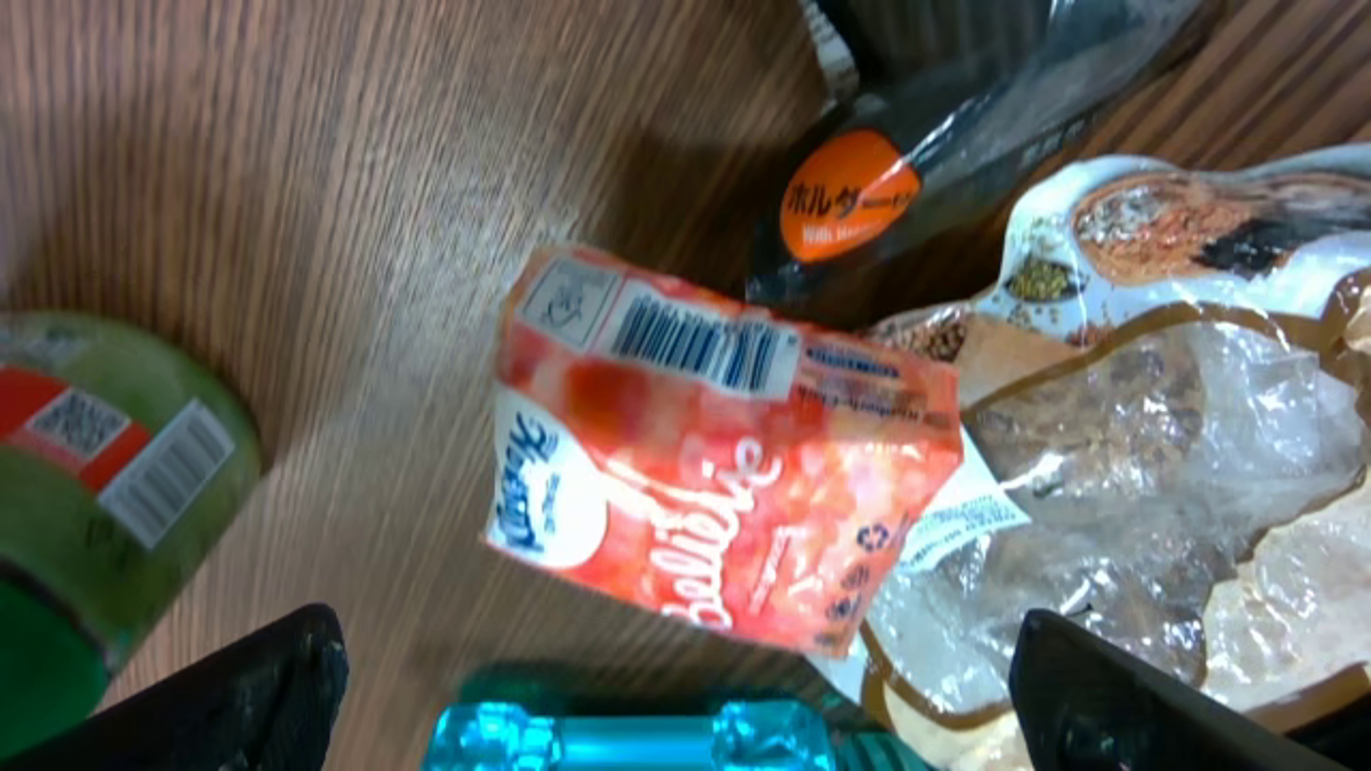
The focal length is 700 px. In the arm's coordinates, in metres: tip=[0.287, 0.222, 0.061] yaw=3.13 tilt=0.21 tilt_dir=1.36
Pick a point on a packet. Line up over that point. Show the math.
Packet: pixel (731, 442)
Where the gripper would land: (683, 549)
Error right in the image: about 0.006 m
Error up in the image: about 0.018 m
Image right, in the arm's axes = (cos(yaw), sin(yaw)) = (cos(3.13), sin(3.13)) = (-1.000, 0.012)
Image up, in the arm's axes = (-sin(yaw), cos(yaw)) = (-0.012, -1.000)
Move = error right * image right + error up * image up = 0.006 * (-1.000, 0.012) + 0.018 * (-0.012, -1.000) = (-0.006, -0.018) m
Target = tip + move = (0.287, 0.222) + (-0.006, -0.018) = (0.281, 0.204) m
Distance to move = sqrt((-0.006)^2 + (-0.018)^2) = 0.019 m
Lined up already (within 0.02 m)? 0.019 < 0.02, so yes
